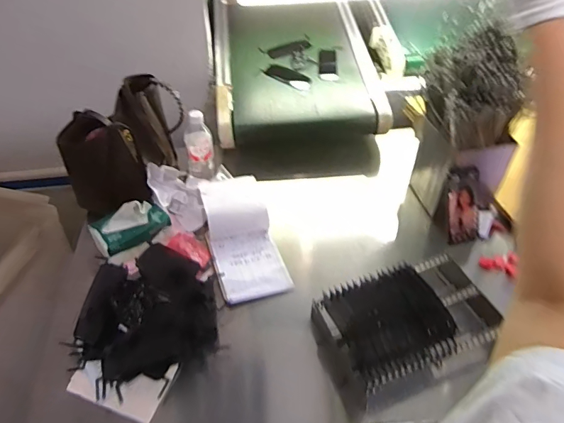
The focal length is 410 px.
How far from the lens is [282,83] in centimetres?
126.5

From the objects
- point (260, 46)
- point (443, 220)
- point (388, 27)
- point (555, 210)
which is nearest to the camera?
point (555, 210)

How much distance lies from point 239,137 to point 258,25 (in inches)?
18.71

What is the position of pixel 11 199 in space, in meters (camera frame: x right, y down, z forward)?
(-1.058, -0.046, 1.579)

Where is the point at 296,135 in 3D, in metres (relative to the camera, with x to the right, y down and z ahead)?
(0.040, -0.215, 1.169)

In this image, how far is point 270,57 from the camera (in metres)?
1.319

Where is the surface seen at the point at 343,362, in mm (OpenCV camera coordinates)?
(108, 265, 727)

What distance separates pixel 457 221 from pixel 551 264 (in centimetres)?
71.2

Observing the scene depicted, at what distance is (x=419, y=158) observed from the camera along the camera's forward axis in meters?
1.043

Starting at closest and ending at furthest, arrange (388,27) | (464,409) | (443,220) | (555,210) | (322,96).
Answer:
(464,409), (555,210), (443,220), (322,96), (388,27)

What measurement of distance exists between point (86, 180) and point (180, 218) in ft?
0.801

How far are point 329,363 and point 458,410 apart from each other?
53.3 cm

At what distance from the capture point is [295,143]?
1176 mm

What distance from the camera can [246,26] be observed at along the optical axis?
1.370 m

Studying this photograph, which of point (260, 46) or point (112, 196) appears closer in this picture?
point (112, 196)

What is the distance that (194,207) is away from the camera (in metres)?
1.024

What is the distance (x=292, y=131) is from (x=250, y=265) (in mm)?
437

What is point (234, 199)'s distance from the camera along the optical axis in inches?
39.01

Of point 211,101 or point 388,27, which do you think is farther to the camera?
point 388,27

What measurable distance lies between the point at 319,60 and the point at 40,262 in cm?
100.3

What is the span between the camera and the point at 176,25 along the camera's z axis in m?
1.775

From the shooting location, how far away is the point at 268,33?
136.2cm

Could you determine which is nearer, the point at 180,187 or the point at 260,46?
the point at 180,187
